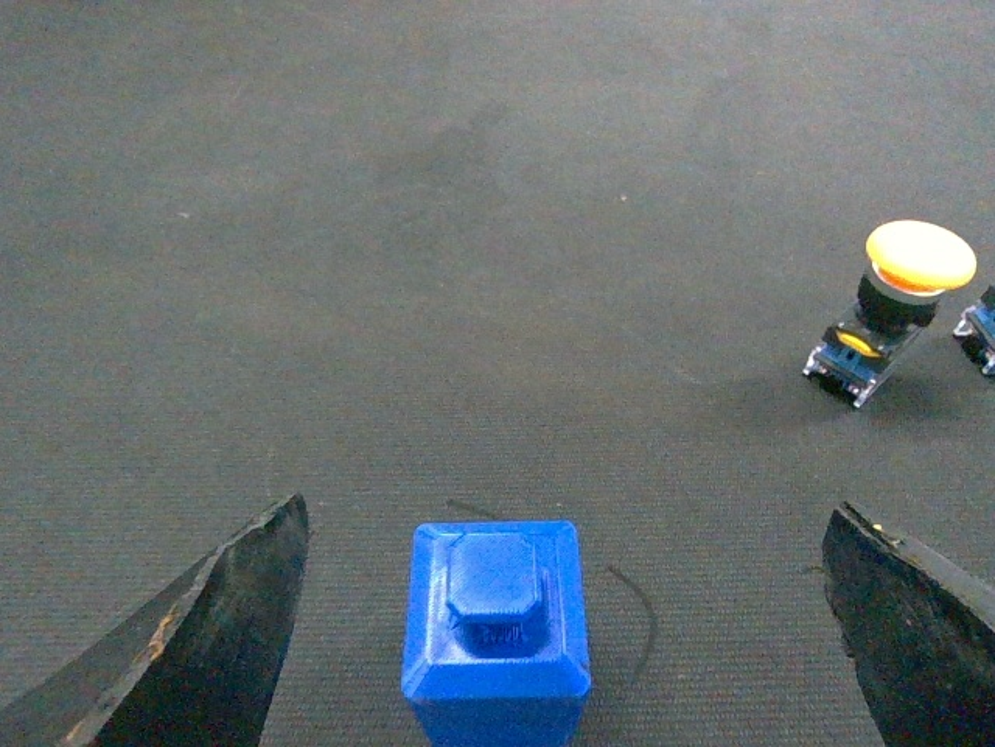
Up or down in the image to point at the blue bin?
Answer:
Down
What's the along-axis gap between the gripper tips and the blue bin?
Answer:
15 mm
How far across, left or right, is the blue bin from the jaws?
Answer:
12 mm left
